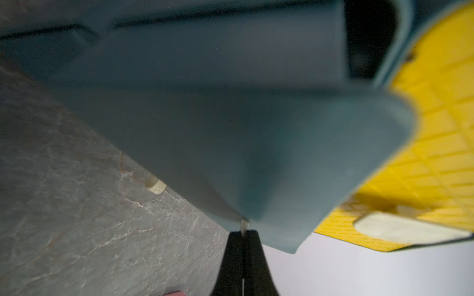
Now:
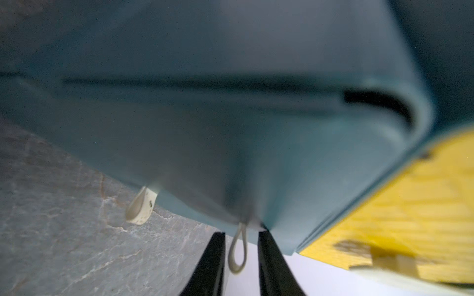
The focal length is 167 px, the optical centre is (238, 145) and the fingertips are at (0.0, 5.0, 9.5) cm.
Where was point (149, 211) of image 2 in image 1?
[163, 187]
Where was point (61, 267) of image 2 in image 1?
[88, 231]
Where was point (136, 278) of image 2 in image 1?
[150, 252]
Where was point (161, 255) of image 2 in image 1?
[172, 234]
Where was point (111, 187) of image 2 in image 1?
[129, 163]
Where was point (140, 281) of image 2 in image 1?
[154, 256]
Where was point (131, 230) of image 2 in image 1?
[146, 206]
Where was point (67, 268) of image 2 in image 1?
[92, 233]
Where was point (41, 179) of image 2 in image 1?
[71, 147]
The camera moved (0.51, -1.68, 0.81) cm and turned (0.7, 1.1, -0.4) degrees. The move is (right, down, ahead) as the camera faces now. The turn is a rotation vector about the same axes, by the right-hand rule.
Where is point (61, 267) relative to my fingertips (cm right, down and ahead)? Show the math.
Match in image 1: (88, 231)
Lens distortion: small
Without the rotation = (88, 231) rotated by (-0.7, -1.1, 0.4) degrees = (80, 234)
Parallax in y = 234 − 267 = -33 px
Pixels from centre = 234 − 145 = 89 px
Depth = (focal length × move down − pixels from centre × move ahead) / parallax = (167 × (-1.68) − 89 × 0.81) / (-33) = (-280.56 − 72.09) / (-33) = -352.65 / (-33) = 10.7 cm
Right of the camera ≈ -11.4 cm
Down from the camera ≈ 7.3 cm
Offset = (right, down, depth) − fingertips = (-11.4, 7.3, 10.7) − (0.0, 5.0, 9.5) = (-11.4, 2.3, 1.2) cm
Would closing now pinch that exact spot? no
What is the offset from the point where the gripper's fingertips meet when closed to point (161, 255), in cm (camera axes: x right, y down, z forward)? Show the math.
Match in image 1: (172, 234)
Lens distortion: small
Without the rotation = (172, 234) rotated by (-0.7, -1.1, 0.4) degrees = (167, 237)
Parallax in y = 237 − 255 = -18 px
Pixels from centre = 237 − 145 = 92 px
Depth = (focal length × move down − pixels from centre × move ahead) / parallax = (167 × (-1.68) − 92 × 0.81) / (-18) = (-280.56 − 74.52) / (-18) = -355.08 / (-18) = 19.7 cm
Right of the camera ≈ -9.3 cm
Down from the camera ≈ 12.2 cm
Offset = (right, down, depth) − fingertips = (-9.3, 12.2, 19.7) − (0.0, 5.0, 9.5) = (-9.3, 7.2, 10.2) cm
Would closing now pinch that exact spot? no
